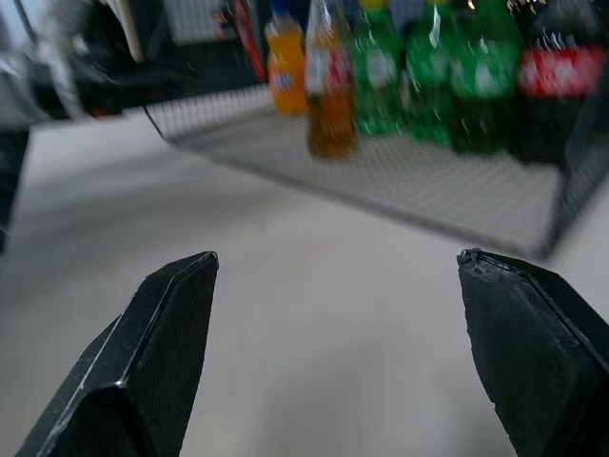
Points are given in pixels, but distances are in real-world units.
Operator: Any idea how far the point at (521, 360) is from the point at (339, 90)?
Robot: roughly 34 cm
Operator: hey which is further back, the point at (569, 341) or the point at (339, 90)
Robot: the point at (339, 90)
Operator: In this picture, how far from the camera is the point at (442, 232)?
Robot: roughly 25 cm
Operator: What's the distance from my viewpoint to the point at (521, 360)?
Robot: roughly 7 cm
Operator: Say whether the point at (560, 139) is located less than 20 cm from the camera that shot this.
Robot: no
